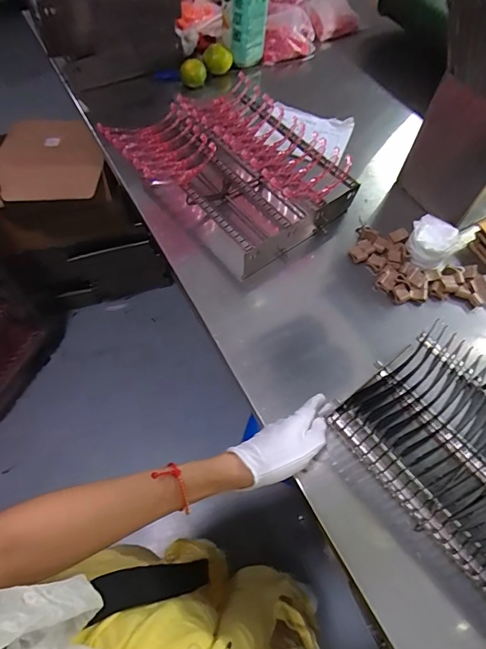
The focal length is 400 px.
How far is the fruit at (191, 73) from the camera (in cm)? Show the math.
Opposite edges: (193, 58), (193, 89)
True span ≈ 6.7 cm
Span in pixels = 89 - 58 = 31 px
Depth = focal length × true span / span in pixels = 400 × 6.7 / 31 = 86.5 cm
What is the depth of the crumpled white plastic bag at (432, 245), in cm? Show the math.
Opposite edges: (440, 219), (419, 267)
True span ≈ 8.2 cm
Span in pixels = √((440 - 419)² + (267 - 219)²) = 52 px
Depth = focal length × true span / span in pixels = 400 × 8.2 / 52 = 63.1 cm
